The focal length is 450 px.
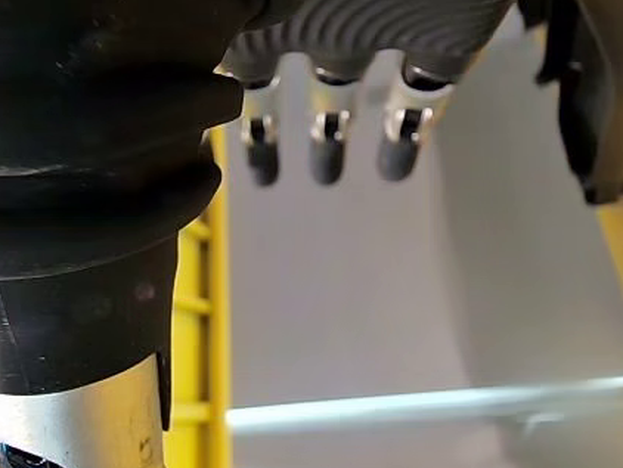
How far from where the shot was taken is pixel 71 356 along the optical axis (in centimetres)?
5.9

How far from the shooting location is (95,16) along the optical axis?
1.66 inches

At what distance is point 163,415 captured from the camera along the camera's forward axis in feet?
0.259

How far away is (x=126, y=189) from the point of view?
5.1cm

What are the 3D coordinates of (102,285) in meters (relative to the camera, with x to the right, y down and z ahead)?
(-0.027, 0.007, 0.056)

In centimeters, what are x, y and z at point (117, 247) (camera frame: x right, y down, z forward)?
(-2.3, 0.2, 5.0)

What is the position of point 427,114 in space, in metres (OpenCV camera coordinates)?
(0.041, -0.043, 0.165)

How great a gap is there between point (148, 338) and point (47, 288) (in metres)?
0.018

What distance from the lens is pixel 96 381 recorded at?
0.062 m

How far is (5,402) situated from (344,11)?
0.085 metres

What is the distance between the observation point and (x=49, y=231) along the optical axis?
4.6 cm

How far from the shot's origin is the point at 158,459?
0.257ft

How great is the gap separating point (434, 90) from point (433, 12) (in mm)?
63

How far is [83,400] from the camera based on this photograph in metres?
0.062

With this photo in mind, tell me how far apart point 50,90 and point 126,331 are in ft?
0.113

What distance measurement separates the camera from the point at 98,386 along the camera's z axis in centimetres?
6.2

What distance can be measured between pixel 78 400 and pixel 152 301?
18mm

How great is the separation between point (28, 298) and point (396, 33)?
0.084 meters
